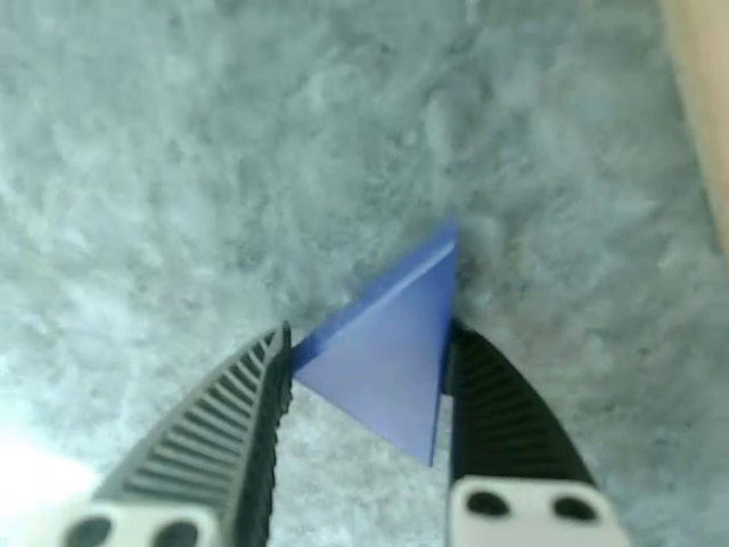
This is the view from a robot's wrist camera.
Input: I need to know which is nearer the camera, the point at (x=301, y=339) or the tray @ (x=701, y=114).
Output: tray @ (x=701, y=114)
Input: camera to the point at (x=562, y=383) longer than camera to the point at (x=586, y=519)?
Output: yes
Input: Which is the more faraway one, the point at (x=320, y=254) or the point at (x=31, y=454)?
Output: point at (x=31, y=454)
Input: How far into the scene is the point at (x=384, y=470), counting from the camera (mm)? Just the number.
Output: 160
